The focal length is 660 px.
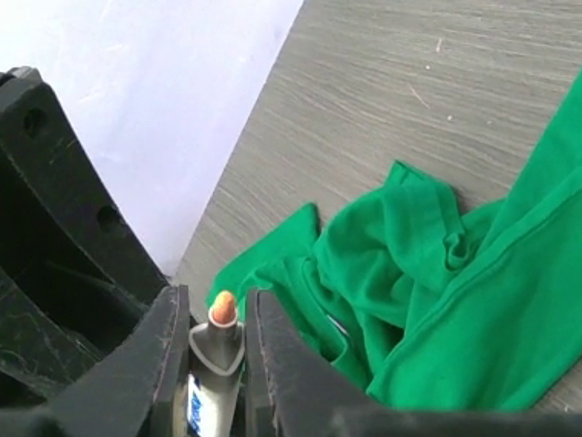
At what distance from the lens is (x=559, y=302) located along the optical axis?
1.097ft

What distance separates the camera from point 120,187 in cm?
74.7

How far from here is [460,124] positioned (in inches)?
17.76

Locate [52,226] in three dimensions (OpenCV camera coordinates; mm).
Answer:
(-61, 2, 164)

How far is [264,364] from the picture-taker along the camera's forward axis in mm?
98

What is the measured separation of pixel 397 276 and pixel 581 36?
6.84 inches

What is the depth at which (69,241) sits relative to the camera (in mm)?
166

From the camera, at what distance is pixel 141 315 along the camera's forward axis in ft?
0.570

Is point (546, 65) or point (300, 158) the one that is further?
point (300, 158)

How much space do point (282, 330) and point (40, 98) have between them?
0.301 feet

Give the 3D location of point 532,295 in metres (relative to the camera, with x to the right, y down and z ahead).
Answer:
(0.120, 0.039, 0.344)

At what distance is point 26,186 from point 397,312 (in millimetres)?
278

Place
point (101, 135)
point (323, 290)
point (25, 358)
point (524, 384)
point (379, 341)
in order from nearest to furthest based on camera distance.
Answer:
point (25, 358)
point (524, 384)
point (379, 341)
point (323, 290)
point (101, 135)

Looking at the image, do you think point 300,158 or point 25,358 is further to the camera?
point 300,158

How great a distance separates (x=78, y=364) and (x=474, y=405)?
0.243 m

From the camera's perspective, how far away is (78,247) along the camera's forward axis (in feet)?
0.544

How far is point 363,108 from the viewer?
548mm

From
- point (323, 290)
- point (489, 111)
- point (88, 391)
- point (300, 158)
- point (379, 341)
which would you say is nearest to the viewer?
point (88, 391)

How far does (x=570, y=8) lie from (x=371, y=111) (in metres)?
0.170

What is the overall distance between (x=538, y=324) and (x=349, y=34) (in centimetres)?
34.8

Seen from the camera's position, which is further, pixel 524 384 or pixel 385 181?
pixel 385 181

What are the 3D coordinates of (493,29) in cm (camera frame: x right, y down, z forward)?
(13.3, -12.5, 45.4)

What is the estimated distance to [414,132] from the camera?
1.592 feet
